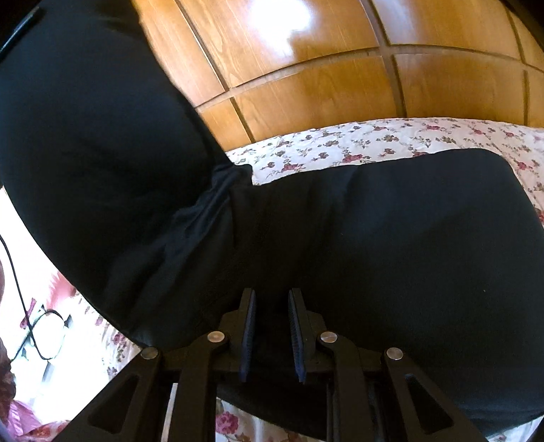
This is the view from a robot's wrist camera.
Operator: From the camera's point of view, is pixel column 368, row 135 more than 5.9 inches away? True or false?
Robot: true
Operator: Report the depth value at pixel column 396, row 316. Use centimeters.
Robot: about 11 centimeters
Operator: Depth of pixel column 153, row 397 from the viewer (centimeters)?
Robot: about 4 centimeters
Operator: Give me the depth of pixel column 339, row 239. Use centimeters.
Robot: about 15 centimeters
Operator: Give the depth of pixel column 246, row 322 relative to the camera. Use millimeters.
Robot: about 87 millimeters
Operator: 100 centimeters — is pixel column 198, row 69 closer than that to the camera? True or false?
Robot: true
